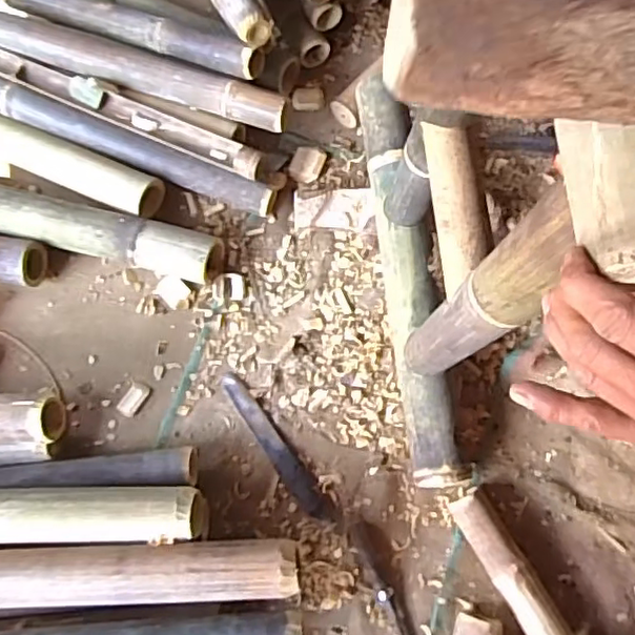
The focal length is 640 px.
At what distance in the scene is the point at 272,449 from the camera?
3.200 feet

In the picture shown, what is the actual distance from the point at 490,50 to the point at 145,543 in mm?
771

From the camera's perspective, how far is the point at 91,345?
3.371ft

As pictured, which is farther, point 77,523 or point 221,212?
point 221,212

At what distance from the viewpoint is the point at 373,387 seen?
0.99 metres

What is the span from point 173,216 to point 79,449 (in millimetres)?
404

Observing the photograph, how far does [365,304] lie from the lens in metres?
1.02

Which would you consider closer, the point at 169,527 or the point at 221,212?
the point at 169,527

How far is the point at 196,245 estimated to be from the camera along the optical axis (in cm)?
98.6

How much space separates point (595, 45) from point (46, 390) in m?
0.95

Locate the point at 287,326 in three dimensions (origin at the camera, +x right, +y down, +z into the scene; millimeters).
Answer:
(-47, 11, 1020)

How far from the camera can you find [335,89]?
1133 mm

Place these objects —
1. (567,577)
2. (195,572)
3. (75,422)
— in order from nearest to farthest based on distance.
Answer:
(195,572) → (567,577) → (75,422)

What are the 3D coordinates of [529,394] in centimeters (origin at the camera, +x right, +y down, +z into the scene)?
(11.7, 4.1, 35.7)

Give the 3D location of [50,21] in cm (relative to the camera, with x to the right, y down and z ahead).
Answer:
(-48.0, -53.5, 112.8)

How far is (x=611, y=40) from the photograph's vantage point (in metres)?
0.24

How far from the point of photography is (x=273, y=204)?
1.07 meters

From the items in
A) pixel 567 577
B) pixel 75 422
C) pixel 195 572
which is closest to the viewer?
pixel 195 572

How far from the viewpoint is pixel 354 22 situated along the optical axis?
44.88 inches

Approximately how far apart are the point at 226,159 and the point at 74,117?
265 mm

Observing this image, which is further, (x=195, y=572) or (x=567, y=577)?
(x=567, y=577)

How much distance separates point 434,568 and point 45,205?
79.9 centimetres

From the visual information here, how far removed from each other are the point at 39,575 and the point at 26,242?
499 mm
